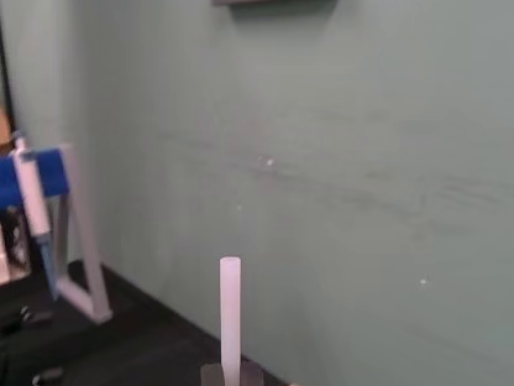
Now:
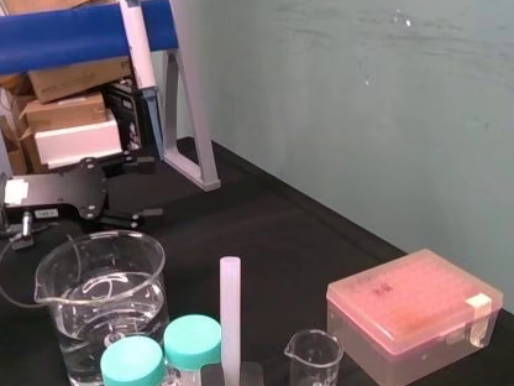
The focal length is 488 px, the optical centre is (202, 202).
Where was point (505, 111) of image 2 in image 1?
[350, 242]
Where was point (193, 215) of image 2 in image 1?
[87, 353]
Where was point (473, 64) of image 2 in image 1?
[323, 202]
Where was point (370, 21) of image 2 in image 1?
[239, 158]
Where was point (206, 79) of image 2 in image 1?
[93, 190]
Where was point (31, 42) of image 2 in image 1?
out of view
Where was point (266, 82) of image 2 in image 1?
[150, 198]
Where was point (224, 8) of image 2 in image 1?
[109, 129]
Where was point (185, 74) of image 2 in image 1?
[78, 217]
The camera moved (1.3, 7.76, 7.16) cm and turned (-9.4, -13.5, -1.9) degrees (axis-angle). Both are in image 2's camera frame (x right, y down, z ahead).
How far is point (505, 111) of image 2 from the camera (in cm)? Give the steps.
In image 1: (350, 242)
Lens distortion: small
Corrected for the turn = (350, 242) rotated by (9.4, 13.5, 1.9) degrees = (488, 169)
Shift in y = 169 - 111 = 58 px
Pixels from centre = 169 - 202 = -33 px
Depth = (focal length * move down - pixels from centre * move ahead) / shift = (488 * 7.76 - (-33) * 7.16) / 58 = (3786.88 - (-236.28)) / 58 = 4023.16 / 58 = 69.4 cm
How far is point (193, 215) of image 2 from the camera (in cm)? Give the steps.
In image 1: (87, 353)
Lens distortion: small
Corrected for the turn = (87, 353) rotated by (9.4, 13.5, 1.9) degrees = (203, 264)
Shift in y = 264 - 215 = 49 px
Pixels from centre = 264 - 202 = 62 px
Depth = (focal length * move down - pixels from centre * move ahead) / shift = (488 * 7.76 - 62 * 7.16) / 49 = (3786.88 - 443.92) / 49 = 3342.96 / 49 = 68.2 cm
